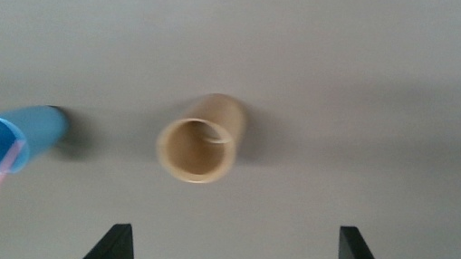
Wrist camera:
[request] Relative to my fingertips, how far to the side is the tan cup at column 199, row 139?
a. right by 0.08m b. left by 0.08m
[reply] b
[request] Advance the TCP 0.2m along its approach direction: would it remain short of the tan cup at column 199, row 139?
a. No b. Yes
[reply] b
